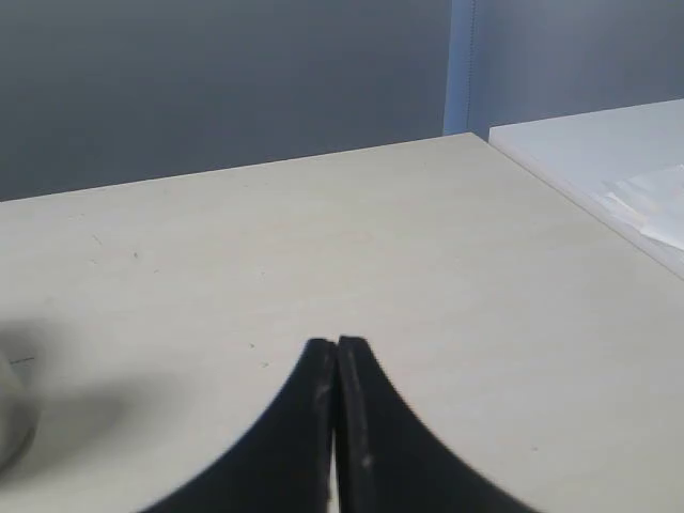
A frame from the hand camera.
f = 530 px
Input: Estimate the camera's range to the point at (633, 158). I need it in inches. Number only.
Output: 24.0
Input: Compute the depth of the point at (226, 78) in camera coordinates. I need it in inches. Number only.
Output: 34.6
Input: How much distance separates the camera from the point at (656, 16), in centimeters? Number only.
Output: 111.1
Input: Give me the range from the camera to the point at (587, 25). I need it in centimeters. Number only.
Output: 105.8
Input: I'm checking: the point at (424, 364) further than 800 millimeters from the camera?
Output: no
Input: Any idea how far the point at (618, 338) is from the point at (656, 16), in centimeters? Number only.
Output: 101.5
